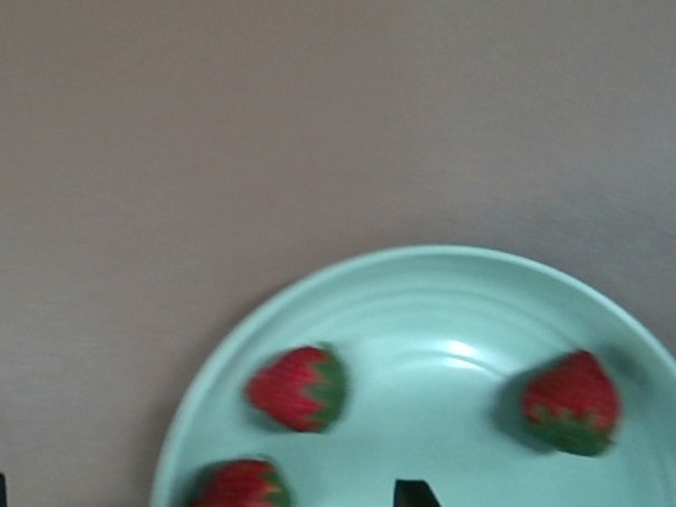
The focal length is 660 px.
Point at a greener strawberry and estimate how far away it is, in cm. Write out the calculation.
Position in the image: (298, 387)
Opposite edges: (273, 418), (336, 356)
Size in pixels = √((336 − 273)² + (418 − 356)²) = 88 px
Actual size ≈ 3.0 cm
Depth = focal length × actual size / size in pixels = 660 × 3.0 / 88 = 22.5 cm
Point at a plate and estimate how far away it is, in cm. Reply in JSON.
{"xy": [436, 328], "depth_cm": 24.6}
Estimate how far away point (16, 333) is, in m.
0.25
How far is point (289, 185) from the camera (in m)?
0.26
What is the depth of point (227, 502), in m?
0.22
